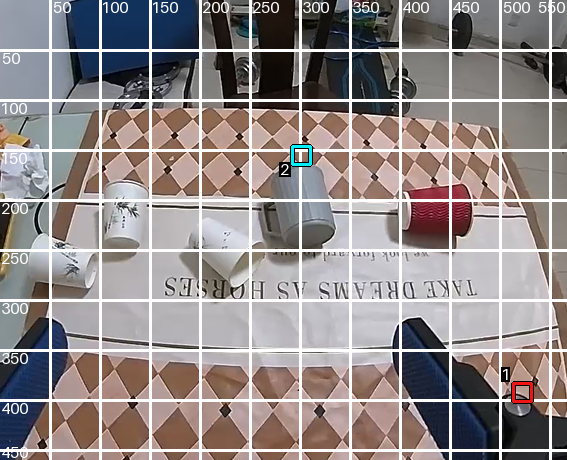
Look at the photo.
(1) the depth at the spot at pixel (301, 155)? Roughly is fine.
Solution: Approximately 68cm.
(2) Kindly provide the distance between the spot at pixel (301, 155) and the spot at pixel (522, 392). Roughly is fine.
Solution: Approximately 54cm.
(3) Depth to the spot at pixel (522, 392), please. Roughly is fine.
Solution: Approximately 49cm.
